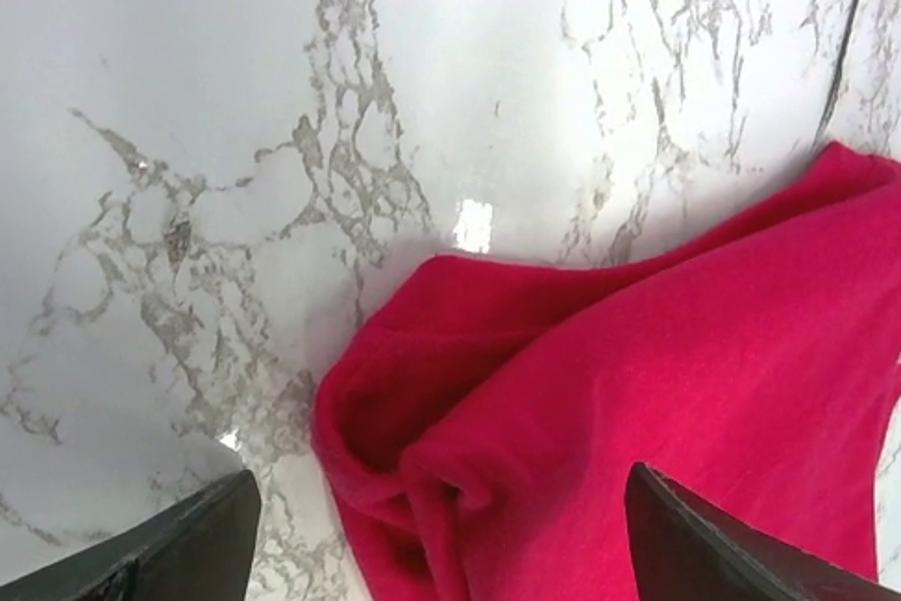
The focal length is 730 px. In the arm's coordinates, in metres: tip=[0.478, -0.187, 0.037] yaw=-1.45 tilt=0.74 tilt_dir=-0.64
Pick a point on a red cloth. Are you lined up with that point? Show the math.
Red cloth: at (491, 409)
Spot straight below the gripper: (437, 489)
Offset right in the image ≈ 0.007 m
Offset up in the image ≈ 0.018 m
Image right, in the arm's axes = (cos(yaw), sin(yaw)) = (cos(-1.45), sin(-1.45)) = (0.121, -0.993)
Image up, in the arm's axes = (-sin(yaw), cos(yaw)) = (0.993, 0.121)
Move = offset right × image right + offset up × image up = 0.007 × (0.121, -0.993) + 0.018 × (0.993, 0.121) = (0.019, -0.005) m
Target = tip + move = (0.478, -0.187) + (0.019, -0.005) = (0.497, -0.192) m
Distance to move = √(0.019² + (-0.005)²) = 0.01965 m
Lined up (within 0.02 m)? 0.01965 < 0.02, so yes
